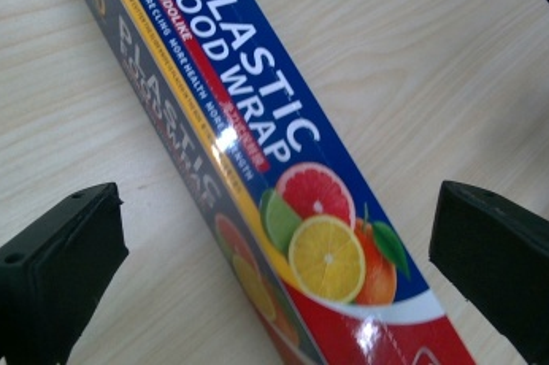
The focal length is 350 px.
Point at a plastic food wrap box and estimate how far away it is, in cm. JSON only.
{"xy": [348, 310], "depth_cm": 11.9}
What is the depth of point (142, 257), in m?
0.153
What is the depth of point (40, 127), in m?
0.155
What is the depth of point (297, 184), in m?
0.125
